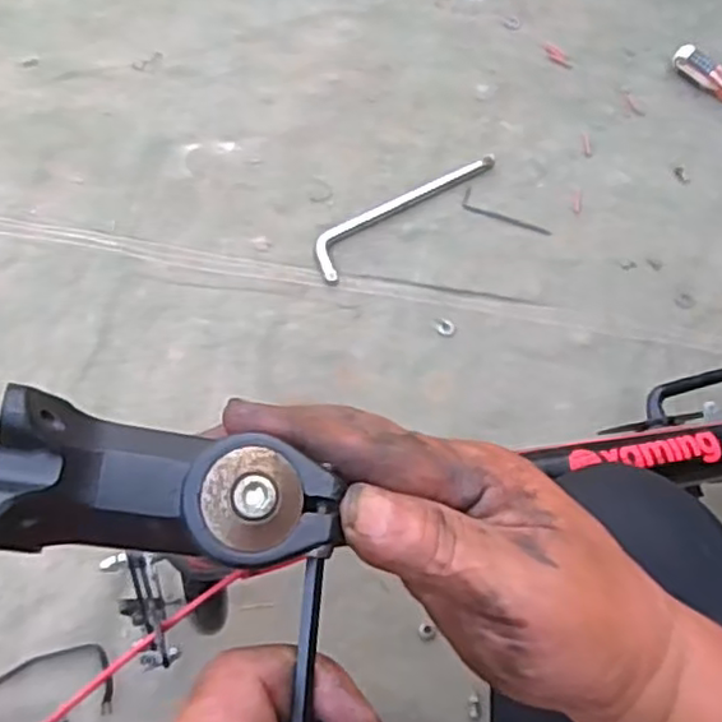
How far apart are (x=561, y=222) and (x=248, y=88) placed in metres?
0.430

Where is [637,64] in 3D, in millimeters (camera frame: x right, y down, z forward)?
(355, -382, 988)

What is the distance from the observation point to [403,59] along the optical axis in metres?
0.995

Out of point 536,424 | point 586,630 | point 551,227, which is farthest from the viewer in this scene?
point 551,227

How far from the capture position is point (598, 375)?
2.749ft

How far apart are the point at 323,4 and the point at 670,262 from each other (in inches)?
22.00

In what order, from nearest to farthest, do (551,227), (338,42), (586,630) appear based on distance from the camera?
(586,630), (551,227), (338,42)

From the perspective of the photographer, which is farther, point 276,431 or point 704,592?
point 704,592

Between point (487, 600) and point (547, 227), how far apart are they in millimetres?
747

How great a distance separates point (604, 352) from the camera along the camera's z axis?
0.845 m

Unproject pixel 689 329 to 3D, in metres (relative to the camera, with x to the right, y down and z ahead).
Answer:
(0.364, -0.035, 0.864)

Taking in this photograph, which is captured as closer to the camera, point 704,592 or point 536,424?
point 704,592

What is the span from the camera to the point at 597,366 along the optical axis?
2.758 feet

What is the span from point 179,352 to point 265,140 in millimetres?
286

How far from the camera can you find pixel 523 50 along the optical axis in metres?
0.998

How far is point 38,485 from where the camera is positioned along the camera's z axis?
196 mm

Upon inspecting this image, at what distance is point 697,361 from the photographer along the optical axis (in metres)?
0.830

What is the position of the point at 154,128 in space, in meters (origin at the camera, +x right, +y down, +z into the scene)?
(-0.254, -0.288, 0.962)

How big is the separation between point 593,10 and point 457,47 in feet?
0.648

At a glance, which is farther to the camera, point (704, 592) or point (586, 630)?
point (704, 592)

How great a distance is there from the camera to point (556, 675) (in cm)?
23.1

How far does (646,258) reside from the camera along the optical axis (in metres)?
0.890

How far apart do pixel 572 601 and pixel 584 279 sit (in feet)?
2.327
